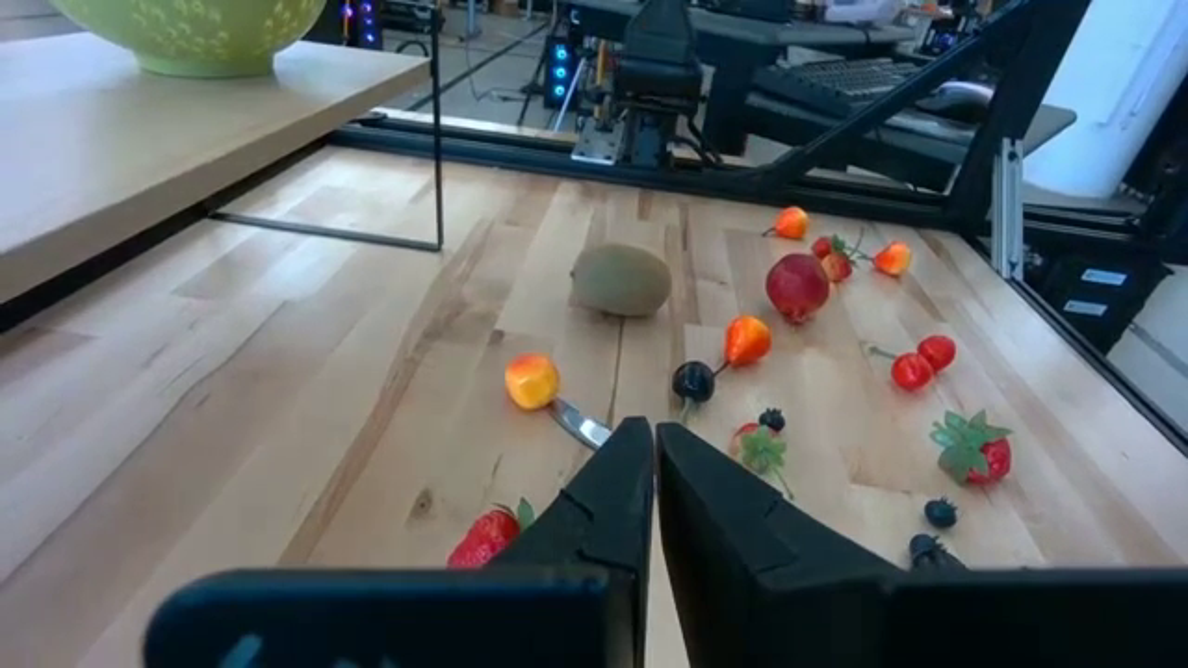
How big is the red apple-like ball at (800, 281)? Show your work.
True size: about 4.6 cm
Endpoints: (776, 306), (820, 262)
Size in pixels = sqrt((820 - 776)^2 + (306 - 262)^2) = 62 px
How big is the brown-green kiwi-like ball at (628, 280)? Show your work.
True size: about 6.9 cm
Endpoints: (574, 270), (669, 289)
Size in pixels = sqrt((669 - 574)^2 + (289 - 270)^2) = 97 px
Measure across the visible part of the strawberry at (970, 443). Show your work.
True size: about 3.5 cm
Endpoints: (970, 420), (970, 483)
Size in pixels = 483 - 420 = 63 px
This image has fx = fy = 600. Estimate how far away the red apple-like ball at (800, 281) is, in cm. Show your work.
Distance from the camera = focal length * true size / size in pixels = 600 * 4.6 / 62 = 44.5 cm
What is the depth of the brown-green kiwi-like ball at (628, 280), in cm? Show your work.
Distance from the camera = focal length * true size / size in pixels = 600 * 6.9 / 97 = 42.7 cm
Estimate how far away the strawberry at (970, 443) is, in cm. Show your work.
Distance from the camera = focal length * true size / size in pixels = 600 * 3.5 / 63 = 33.3 cm
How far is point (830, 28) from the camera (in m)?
1.04
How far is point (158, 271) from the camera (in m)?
0.42
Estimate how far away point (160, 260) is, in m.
0.43
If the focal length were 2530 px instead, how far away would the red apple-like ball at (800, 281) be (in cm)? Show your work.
Distance from the camera = focal length * true size / size in pixels = 2530 * 4.6 / 62 = 187.7 cm
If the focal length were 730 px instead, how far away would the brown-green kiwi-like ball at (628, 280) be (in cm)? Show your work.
Distance from the camera = focal length * true size / size in pixels = 730 * 6.9 / 97 = 51.9 cm
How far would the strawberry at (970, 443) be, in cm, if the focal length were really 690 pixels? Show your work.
Distance from the camera = focal length * true size / size in pixels = 690 * 3.5 / 63 = 38.3 cm
